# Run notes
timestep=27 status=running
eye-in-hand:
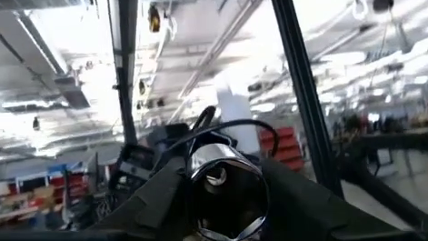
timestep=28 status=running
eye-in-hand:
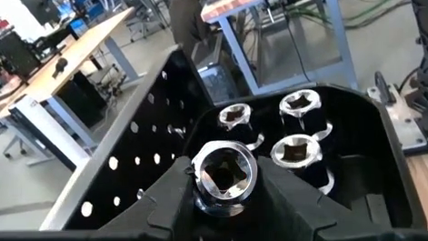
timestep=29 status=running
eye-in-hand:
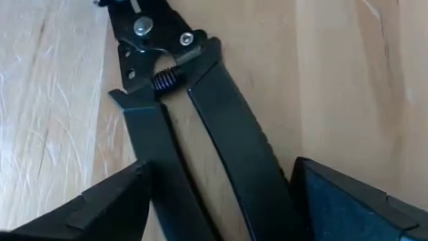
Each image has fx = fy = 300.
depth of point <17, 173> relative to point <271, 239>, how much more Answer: Approx. 0.03 metres
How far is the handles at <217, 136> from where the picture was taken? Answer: Approx. 0.10 metres
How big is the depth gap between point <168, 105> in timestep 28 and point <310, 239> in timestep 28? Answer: Approx. 0.11 metres
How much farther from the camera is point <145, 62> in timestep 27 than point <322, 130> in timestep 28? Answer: 4.09 metres
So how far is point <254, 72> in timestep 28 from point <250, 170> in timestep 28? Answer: Approx. 2.07 metres
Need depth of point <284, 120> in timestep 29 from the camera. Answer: Approx. 0.10 metres
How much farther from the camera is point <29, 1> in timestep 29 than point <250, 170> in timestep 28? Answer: 0.04 metres
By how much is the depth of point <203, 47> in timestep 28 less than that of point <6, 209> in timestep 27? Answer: 2.02 metres
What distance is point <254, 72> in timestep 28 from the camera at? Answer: Approx. 2.11 metres
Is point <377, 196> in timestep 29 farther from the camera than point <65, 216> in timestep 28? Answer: No
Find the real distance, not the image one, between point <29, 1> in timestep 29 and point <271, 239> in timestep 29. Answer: Approx. 0.14 metres
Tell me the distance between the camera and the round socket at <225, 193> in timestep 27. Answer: Approx. 0.09 metres
